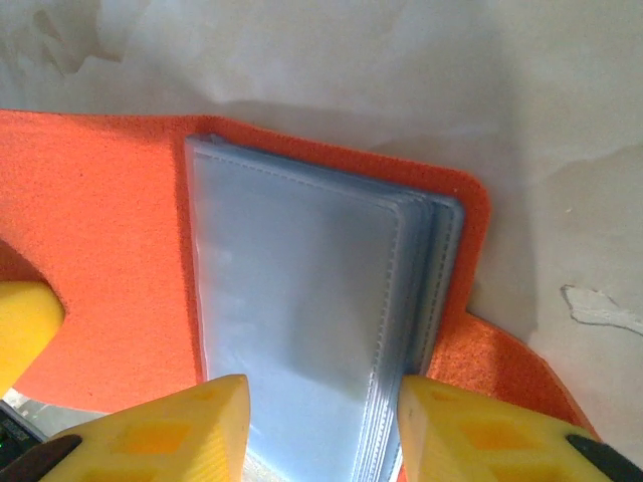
Q1. What's the distance to the surface at <630, 199> from the camera position?
A1. 2.5 in

Q2. Determine the distance from the surface at <556, 334> to the surface at <163, 252>.
A2. 3.9 in

Q3. what depth is the surface at <360, 263> at
A3. 3.0 in

